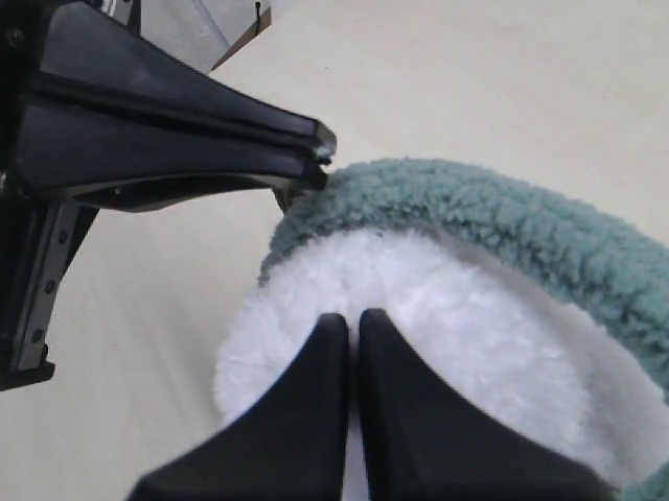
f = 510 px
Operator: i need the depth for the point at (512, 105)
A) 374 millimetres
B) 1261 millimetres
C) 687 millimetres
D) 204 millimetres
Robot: A
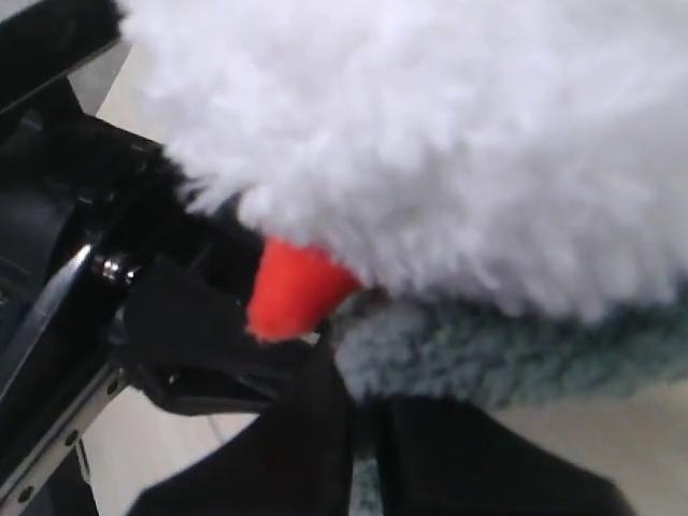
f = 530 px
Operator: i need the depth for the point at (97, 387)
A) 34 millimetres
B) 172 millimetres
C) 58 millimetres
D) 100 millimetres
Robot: B
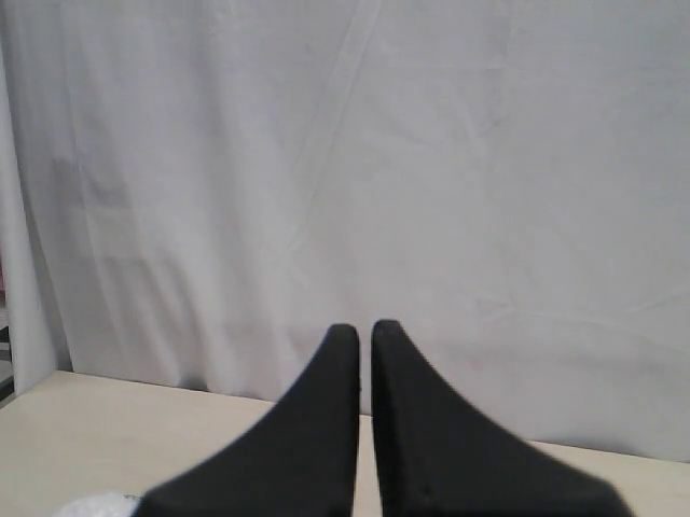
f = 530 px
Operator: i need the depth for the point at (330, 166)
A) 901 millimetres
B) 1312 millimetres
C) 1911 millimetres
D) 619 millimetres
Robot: D
